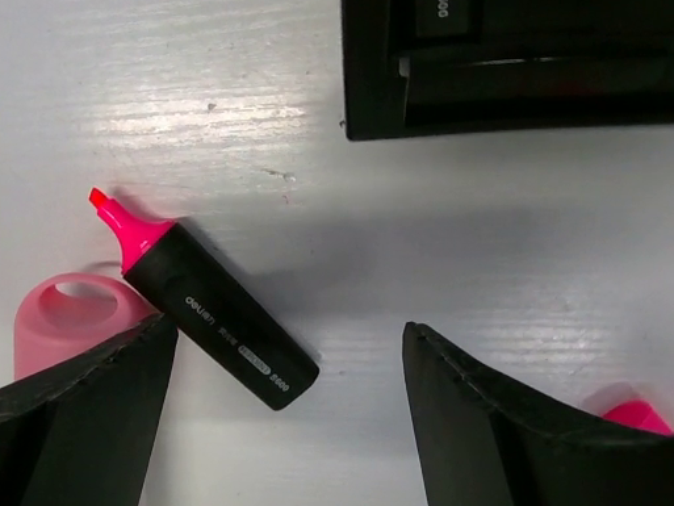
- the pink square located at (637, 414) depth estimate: 0.184 metres
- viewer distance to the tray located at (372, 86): 0.120 metres
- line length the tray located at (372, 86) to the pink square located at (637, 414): 0.150 metres
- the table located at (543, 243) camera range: 0.178 metres
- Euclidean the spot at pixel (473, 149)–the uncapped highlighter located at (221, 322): 0.101 metres
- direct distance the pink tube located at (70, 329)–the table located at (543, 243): 0.155 metres
